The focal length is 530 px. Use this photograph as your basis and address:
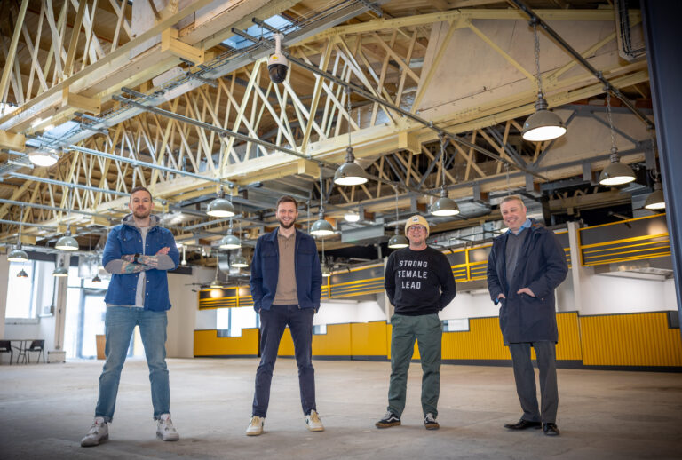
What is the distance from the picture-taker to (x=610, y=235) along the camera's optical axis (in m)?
12.1

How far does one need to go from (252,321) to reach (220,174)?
1445 cm

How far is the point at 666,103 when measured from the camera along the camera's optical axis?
2049mm

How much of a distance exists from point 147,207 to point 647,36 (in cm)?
332

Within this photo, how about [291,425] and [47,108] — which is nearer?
[291,425]

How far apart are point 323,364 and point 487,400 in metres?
10.9

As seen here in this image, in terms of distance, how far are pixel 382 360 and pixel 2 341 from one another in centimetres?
1373

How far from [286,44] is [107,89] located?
2.82 meters

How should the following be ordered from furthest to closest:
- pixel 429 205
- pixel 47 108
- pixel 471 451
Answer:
pixel 429 205 → pixel 47 108 → pixel 471 451

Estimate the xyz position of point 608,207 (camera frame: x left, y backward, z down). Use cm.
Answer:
(-787, -1554, -67)

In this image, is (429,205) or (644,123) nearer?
(644,123)

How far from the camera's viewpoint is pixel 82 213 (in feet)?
48.6

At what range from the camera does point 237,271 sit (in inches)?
836

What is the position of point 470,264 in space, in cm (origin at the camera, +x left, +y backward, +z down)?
(-372, -1521, 98)

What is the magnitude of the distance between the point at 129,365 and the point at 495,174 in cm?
1177

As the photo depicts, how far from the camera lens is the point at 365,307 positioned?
2106cm

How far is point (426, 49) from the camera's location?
898 cm

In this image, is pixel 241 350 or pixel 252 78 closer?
pixel 252 78

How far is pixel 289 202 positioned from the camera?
4199mm

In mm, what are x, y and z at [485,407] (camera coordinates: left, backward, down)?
(-1427, -5227, 1752)

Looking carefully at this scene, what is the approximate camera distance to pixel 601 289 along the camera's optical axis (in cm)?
1327

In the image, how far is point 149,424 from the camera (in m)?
4.30

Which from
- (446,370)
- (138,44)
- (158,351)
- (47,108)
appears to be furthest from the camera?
(446,370)
